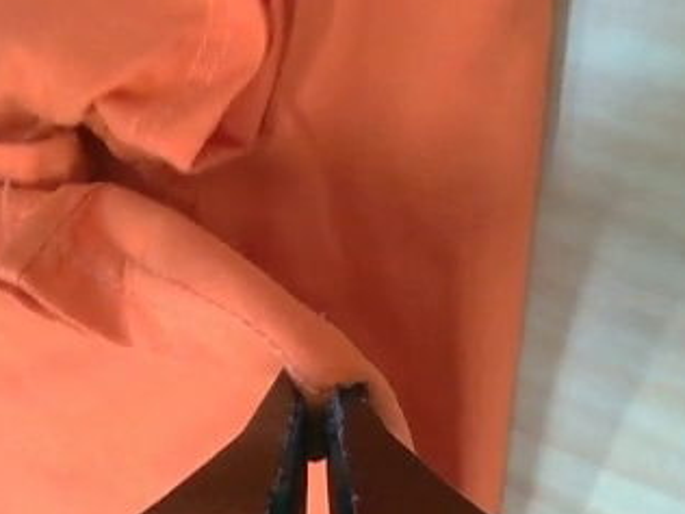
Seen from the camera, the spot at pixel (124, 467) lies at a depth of 24 centimetres.
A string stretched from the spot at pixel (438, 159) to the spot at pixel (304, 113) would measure 3 centimetres.
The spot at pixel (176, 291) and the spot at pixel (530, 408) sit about 8 centimetres from each other.
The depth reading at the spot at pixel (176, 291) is 18 centimetres.
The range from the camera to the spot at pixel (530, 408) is 19 centimetres.
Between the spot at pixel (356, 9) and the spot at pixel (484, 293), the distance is 6 centimetres.
